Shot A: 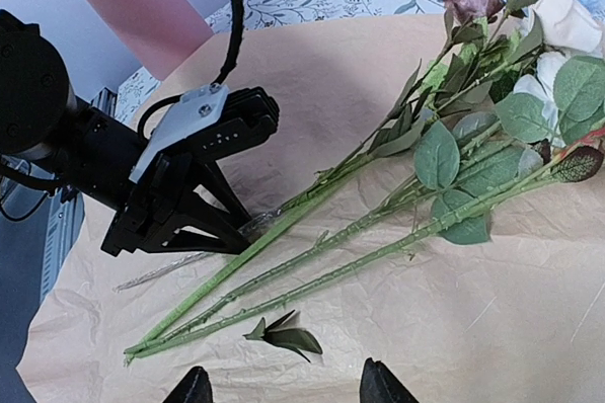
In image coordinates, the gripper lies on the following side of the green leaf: left.
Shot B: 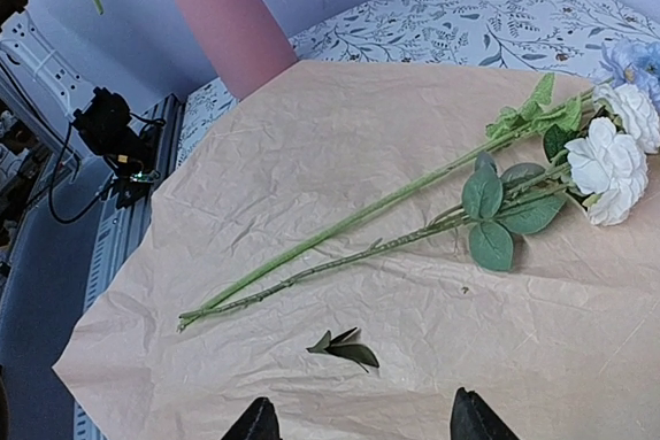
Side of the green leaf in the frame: right.
